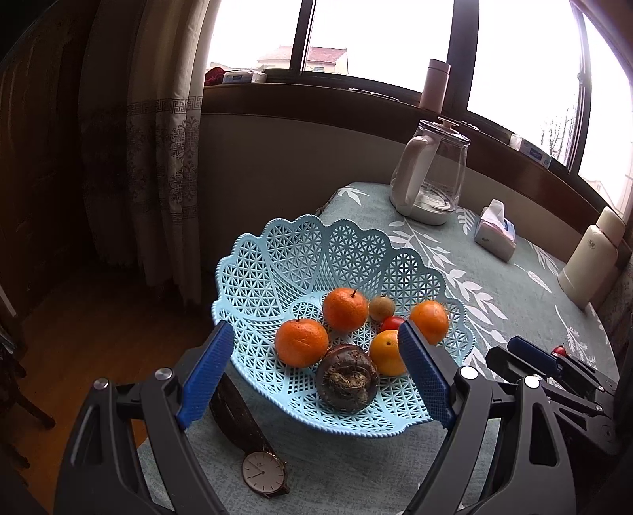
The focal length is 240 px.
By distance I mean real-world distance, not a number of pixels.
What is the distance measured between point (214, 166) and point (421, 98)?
2.422ft

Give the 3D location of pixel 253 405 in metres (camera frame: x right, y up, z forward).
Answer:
(-0.044, -0.105, 0.149)

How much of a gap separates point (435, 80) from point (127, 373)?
4.795 ft

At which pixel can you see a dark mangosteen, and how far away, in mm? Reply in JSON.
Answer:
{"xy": [347, 380], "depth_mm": 134}

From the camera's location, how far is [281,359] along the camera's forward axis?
6.44 inches

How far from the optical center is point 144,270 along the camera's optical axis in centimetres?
94.4

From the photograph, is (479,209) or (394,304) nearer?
(394,304)

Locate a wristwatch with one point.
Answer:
(263, 471)

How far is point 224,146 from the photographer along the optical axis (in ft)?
2.473

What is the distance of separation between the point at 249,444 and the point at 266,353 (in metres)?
0.071

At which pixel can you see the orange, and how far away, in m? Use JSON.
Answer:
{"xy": [429, 320], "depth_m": 0.182}

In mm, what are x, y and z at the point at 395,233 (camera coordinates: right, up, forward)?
(128, 42, 372)

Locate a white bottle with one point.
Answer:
(590,266)

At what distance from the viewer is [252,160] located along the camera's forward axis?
0.751 metres

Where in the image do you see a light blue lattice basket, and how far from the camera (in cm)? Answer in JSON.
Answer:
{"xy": [276, 253], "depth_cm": 23.4}

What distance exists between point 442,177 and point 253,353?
0.436 meters

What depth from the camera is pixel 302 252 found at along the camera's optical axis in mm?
253

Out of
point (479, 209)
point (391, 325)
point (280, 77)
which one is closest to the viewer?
point (391, 325)

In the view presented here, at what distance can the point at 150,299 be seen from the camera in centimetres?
101.6

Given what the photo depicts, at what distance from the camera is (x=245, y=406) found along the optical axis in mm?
133

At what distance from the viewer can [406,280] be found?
253 mm

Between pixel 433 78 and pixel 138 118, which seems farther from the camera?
pixel 138 118
